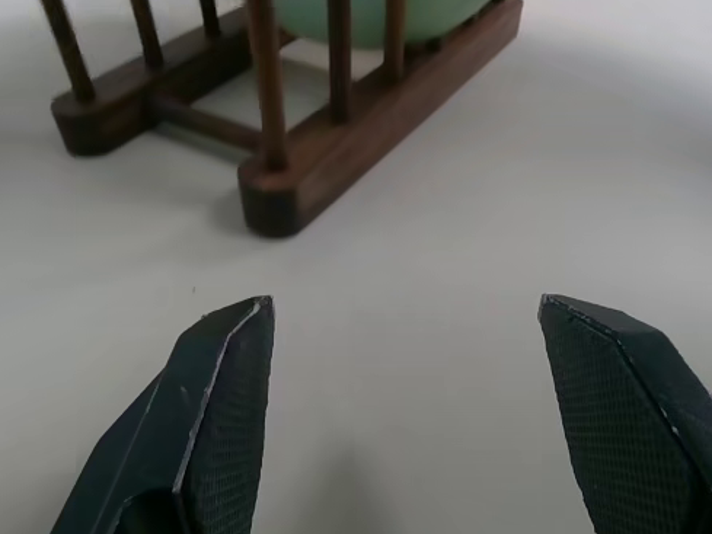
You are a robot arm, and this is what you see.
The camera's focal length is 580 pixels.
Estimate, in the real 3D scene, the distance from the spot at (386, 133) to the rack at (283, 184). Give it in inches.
Approx. 2.4 in.
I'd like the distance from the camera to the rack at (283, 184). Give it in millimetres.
Approx. 188 mm.
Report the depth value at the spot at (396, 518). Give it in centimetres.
Approx. 12.1 cm.
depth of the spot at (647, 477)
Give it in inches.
Approx. 2.7 in.
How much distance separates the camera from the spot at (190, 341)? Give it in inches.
Approx. 3.1 in.
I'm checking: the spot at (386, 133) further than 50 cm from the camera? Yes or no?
No.
